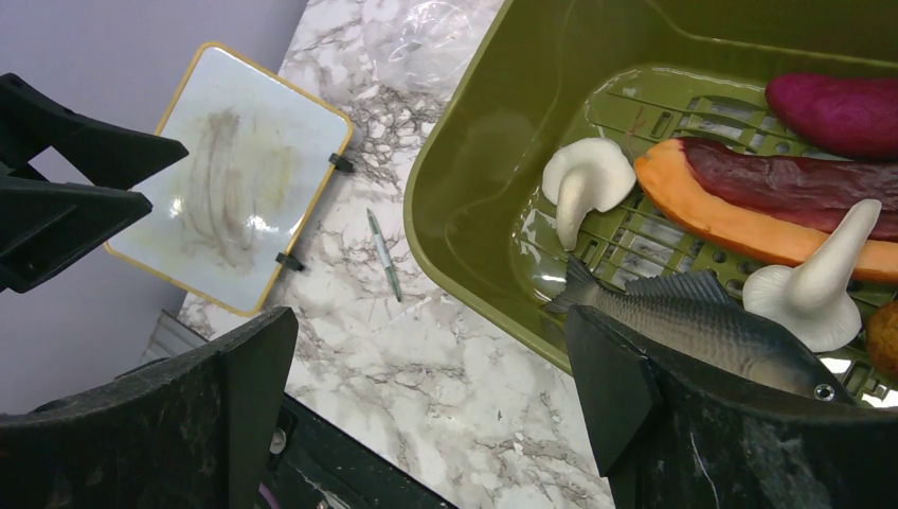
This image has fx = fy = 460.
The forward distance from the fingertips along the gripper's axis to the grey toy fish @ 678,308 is 96 mm.
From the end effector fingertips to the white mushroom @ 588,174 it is 276 mm.
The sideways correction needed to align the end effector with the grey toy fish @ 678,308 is 167 mm to the right.
